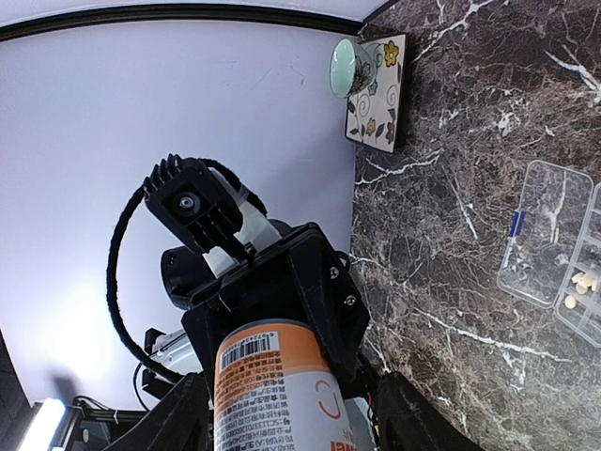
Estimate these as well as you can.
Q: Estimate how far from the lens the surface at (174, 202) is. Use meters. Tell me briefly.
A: The depth of the surface at (174, 202) is 0.156 m.
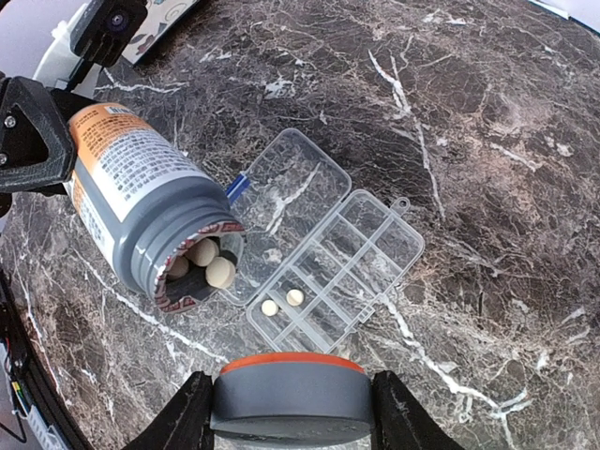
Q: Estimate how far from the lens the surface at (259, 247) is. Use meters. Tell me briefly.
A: The depth of the surface at (259, 247) is 0.258 m.
